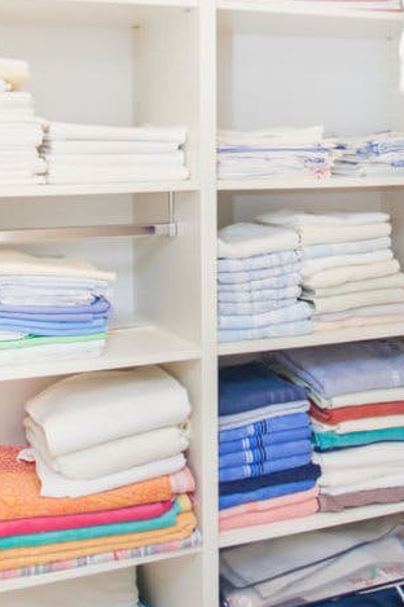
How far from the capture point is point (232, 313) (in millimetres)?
1829

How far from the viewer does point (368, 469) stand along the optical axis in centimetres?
198

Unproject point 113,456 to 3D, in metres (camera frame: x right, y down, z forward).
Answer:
(-0.16, 0.28, 1.74)

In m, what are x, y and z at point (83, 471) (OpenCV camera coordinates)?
(-0.22, 0.31, 1.73)

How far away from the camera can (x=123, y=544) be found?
1.77 metres

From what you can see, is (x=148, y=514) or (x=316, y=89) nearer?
(x=148, y=514)

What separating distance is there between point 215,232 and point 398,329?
1.58ft

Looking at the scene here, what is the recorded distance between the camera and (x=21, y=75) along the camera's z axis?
166cm

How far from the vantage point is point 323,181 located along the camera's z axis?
184 centimetres

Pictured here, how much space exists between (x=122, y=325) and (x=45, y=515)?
0.46 meters

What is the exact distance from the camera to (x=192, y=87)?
5.70 feet

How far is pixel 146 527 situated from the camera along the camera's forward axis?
5.86ft

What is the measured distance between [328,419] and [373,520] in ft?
1.15

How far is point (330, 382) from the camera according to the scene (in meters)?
1.96

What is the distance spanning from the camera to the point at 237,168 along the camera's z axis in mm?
1814

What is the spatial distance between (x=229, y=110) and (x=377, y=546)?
1.04 m

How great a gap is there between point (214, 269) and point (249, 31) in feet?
2.18

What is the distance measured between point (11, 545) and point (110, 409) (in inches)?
11.6

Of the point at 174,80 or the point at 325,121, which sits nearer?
the point at 174,80

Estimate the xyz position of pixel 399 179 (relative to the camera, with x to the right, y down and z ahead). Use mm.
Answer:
(408, -257, 1899)
